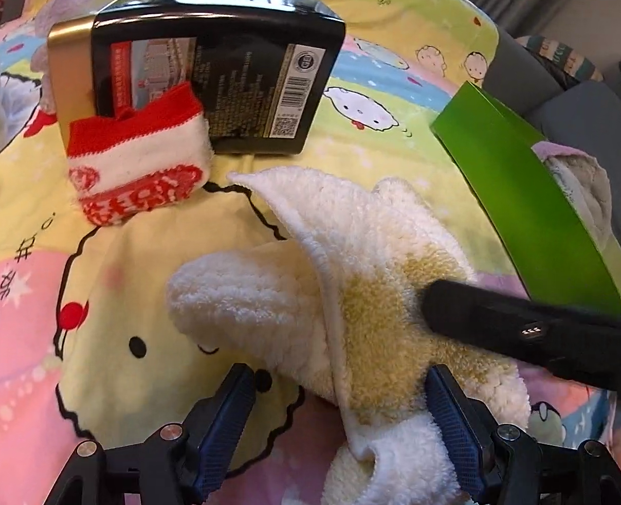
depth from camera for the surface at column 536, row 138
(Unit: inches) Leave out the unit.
13

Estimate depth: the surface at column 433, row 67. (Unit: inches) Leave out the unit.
21

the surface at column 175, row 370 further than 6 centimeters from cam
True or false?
true

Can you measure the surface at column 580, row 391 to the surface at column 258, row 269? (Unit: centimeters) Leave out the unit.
28

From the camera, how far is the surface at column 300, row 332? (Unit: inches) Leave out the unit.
4

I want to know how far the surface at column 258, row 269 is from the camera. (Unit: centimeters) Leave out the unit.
11

